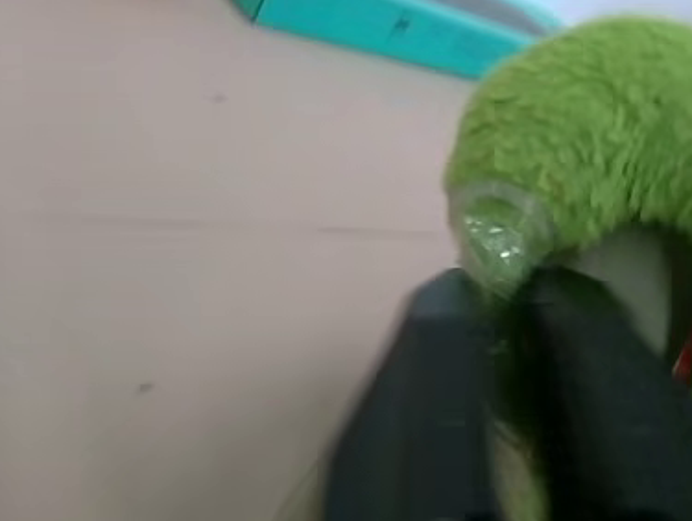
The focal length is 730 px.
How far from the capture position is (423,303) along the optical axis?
0.083 meters

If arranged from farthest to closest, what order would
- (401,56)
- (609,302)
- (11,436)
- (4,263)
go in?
(401,56), (4,263), (11,436), (609,302)

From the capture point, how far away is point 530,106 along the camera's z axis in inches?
3.60

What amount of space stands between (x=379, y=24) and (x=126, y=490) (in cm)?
42.6

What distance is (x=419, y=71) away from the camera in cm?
57.8

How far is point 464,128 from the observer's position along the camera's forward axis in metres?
0.099

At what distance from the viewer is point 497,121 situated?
94 millimetres

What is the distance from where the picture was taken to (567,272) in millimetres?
90

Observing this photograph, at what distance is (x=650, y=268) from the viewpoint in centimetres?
9.5

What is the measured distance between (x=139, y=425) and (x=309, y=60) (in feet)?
1.090

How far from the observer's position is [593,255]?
9.3 cm

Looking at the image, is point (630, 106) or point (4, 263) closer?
point (630, 106)

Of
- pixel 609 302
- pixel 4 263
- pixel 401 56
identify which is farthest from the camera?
pixel 401 56

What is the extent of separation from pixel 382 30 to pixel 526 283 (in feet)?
1.558

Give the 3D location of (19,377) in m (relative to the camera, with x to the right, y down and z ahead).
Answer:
(-0.077, 0.028, 0.185)

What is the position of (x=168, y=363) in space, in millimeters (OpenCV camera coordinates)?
(-48, 28, 209)

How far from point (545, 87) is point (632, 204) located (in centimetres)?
1.9

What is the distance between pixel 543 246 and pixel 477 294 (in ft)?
0.034

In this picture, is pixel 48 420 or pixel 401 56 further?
pixel 401 56

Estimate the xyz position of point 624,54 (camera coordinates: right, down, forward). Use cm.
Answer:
(3.6, -2.7, 9.0)

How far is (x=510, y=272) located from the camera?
0.294 feet

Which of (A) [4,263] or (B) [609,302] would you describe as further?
(A) [4,263]

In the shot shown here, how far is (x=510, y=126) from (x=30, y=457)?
132 mm
